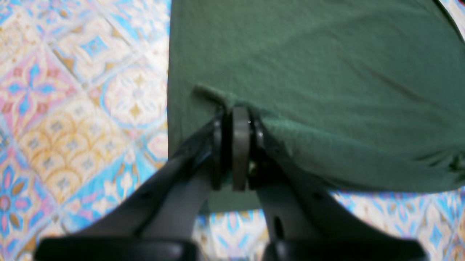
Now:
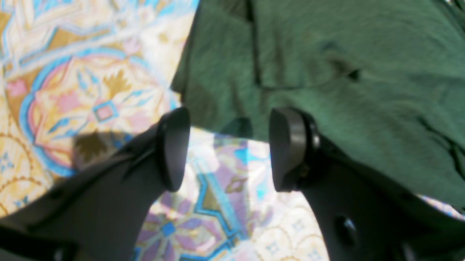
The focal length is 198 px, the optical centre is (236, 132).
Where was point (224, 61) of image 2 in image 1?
[193, 56]
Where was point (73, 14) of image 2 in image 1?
[112, 55]
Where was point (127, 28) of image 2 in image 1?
[138, 54]
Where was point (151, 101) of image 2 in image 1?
[159, 84]
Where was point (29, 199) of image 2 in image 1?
[112, 142]
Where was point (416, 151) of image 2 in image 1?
[338, 76]
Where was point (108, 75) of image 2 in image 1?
[135, 77]
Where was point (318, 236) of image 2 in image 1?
hidden
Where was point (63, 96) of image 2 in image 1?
[117, 92]
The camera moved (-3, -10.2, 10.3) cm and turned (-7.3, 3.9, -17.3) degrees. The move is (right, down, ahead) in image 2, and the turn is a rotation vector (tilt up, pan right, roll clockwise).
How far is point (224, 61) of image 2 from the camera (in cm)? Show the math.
Match in image 1: (193, 56)
Lens distortion: small
Corrected for the turn = (193, 56) rotated by (7.3, -3.9, 17.3) degrees = (206, 12)
Disparity in y = 12 - 61 = -49 px
Pixels from centre = 12 - 132 = -120 px
Depth = (focal length * move down - pixels from centre * move ahead) / disparity = (198 * (-10.2) - (-120) * 10.3) / (-49) = (-2019.6 - (-1236)) / (-49) = -783.6 / (-49) = 16.0 cm
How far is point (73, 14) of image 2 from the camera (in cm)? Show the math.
Match in image 1: (112, 55)
Lens distortion: small
Corrected for the turn = (112, 55) rotated by (7.3, -3.9, 17.3) degrees = (119, -20)
Disparity in x = 119 - 73 = 46 px
Pixels from centre = 119 - 236 = -117 px
Depth = (focal length * move right - pixels from centre * move ahead) / disparity = (198 * (-3) - (-117) * 10.3) / 46 = (-594 - (-1205.1)) / 46 = 611.1 / 46 = 13.3 cm
